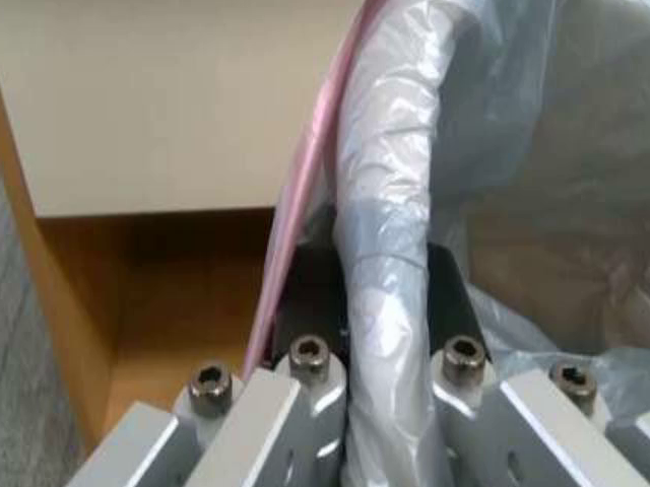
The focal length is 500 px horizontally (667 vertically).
the trash can near (638, 196) z-depth: 16 centimeters.
larger camera distance the spot at pixel (256, 411) or the spot at pixel (115, 285): The spot at pixel (115, 285).
3D dist the trash can near (638, 196) to the spot at pixel (115, 285): 48 centimeters.
the spot at pixel (611, 19) depth estimate: 11 centimeters.
estimated 3D distance, the spot at pixel (508, 54) to the spot at pixel (170, 202): 25 centimeters.
lens-to-spot at pixel (149, 446) distance: 8 centimeters.
the spot at pixel (222, 239) to the spot at pixel (256, 411) dist: 56 centimeters.
